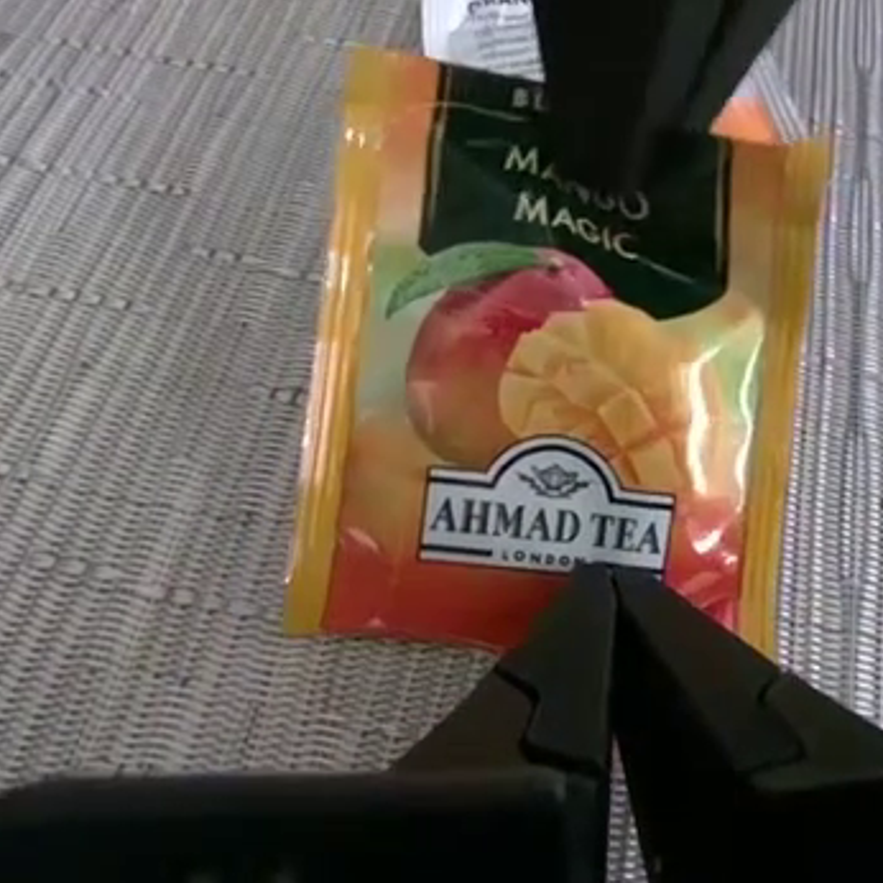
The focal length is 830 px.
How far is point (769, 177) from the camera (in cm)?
11.0
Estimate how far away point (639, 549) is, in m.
0.109
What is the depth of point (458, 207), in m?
0.107
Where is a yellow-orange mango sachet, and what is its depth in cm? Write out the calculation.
Location: (565, 317)
Edges: (319, 339), (796, 395)
Apparent size = √((796 − 319)² + (395 − 339)²) = 480 px
Real size ≈ 6.4 cm
Depth = focal length × real size ÷ apparent size = 830 × 6.4 ÷ 480 = 11.1 cm
